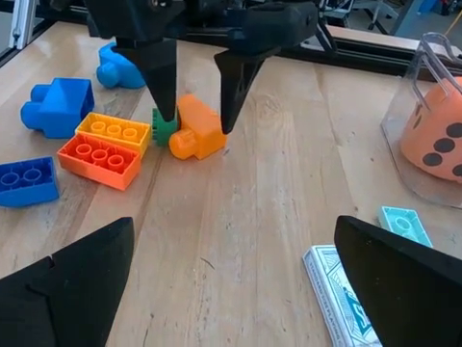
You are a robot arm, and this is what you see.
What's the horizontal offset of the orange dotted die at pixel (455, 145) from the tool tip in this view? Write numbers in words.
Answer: right: twenty-three centimetres
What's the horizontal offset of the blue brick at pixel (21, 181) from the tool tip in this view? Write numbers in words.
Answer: left: fifteen centimetres
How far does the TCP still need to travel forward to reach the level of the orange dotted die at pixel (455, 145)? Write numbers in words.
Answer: nineteen centimetres
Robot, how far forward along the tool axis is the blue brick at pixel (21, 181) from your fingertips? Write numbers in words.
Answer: thirteen centimetres
